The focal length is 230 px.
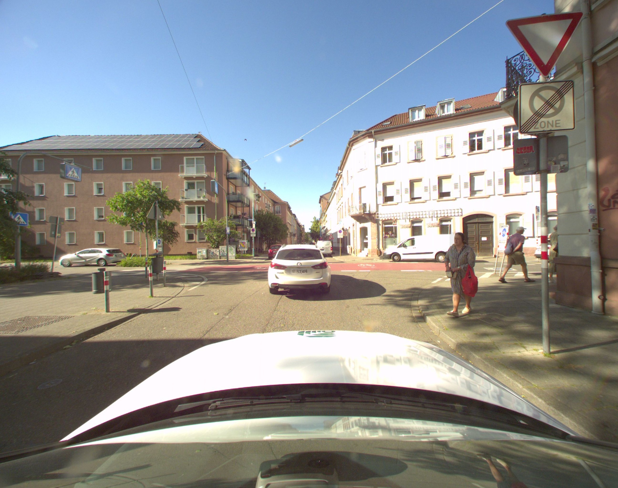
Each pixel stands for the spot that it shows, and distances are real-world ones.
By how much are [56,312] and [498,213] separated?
25282 mm

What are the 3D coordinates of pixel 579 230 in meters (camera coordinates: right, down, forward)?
(4.77, -0.22, 4.15)

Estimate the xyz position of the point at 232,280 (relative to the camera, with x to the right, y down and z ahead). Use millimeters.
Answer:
(-3339, 1524, 9540)

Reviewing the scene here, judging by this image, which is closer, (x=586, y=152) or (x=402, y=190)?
(x=586, y=152)

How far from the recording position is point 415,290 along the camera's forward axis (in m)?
6.99

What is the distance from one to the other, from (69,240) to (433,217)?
130 feet

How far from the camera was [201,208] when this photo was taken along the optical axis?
26995 millimetres

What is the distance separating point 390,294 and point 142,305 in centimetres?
652

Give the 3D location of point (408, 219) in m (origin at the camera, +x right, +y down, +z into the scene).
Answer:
(8.89, -2.10, 21.52)

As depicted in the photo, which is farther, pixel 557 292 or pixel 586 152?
pixel 557 292

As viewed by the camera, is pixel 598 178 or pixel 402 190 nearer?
pixel 598 178

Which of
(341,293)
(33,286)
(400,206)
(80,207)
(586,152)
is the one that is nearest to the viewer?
(586,152)

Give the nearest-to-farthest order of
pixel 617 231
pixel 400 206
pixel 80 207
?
pixel 617 231
pixel 400 206
pixel 80 207

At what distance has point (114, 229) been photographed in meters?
26.6

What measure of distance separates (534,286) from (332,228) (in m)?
46.6

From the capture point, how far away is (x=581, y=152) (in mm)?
4068

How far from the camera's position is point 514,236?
7258mm

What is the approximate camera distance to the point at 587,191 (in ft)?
13.0

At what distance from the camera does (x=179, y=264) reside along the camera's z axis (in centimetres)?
1868

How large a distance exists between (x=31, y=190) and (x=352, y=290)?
130ft

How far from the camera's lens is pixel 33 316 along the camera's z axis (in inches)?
187

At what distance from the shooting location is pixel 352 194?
2671 centimetres

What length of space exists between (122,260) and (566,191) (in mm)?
23577
